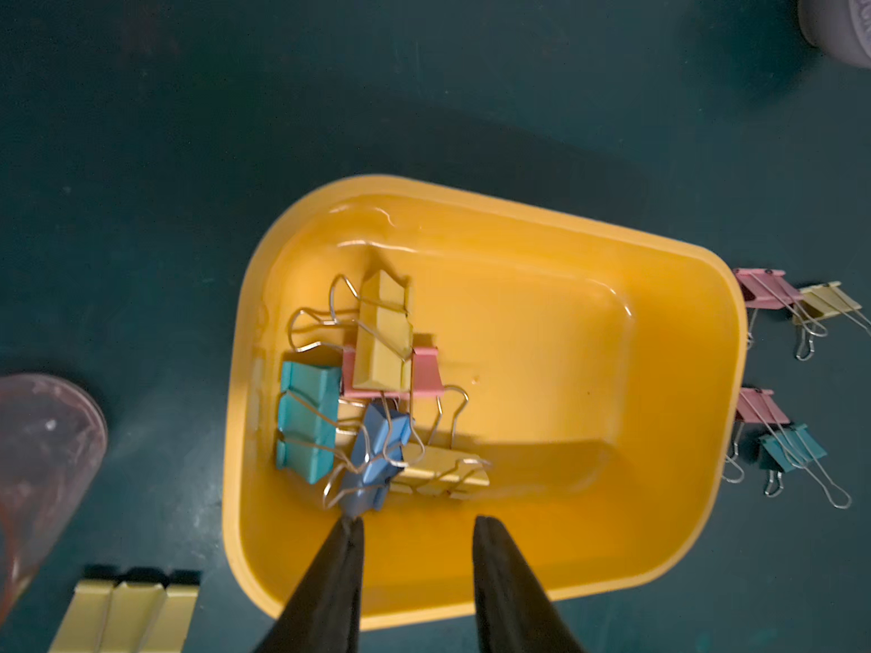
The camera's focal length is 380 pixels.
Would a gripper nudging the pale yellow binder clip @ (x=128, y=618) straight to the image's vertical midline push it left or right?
right

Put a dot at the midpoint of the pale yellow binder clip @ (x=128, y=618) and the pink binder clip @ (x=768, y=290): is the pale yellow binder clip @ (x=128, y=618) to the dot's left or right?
left

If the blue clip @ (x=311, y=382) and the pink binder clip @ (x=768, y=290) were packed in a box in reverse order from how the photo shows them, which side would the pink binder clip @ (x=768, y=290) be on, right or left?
left

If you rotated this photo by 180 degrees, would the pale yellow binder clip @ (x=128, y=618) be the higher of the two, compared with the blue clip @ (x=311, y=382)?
yes

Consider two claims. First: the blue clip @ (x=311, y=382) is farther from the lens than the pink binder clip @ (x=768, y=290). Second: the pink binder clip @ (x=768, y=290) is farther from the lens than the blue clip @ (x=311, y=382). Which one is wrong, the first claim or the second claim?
the first claim

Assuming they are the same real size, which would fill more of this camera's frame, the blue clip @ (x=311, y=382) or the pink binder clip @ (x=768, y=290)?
the blue clip

